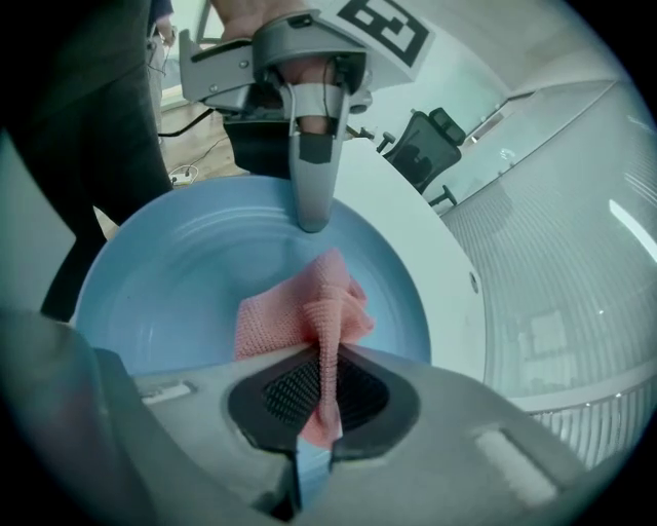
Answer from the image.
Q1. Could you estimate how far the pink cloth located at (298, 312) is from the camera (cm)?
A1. 10.7 cm

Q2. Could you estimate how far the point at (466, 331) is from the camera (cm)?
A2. 23.4 cm

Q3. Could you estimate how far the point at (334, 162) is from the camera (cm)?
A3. 8.6 cm

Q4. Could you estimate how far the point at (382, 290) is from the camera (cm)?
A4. 14.3 cm

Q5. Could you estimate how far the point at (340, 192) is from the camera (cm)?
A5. 19.7 cm

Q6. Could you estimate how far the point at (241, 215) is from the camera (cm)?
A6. 10.4 cm

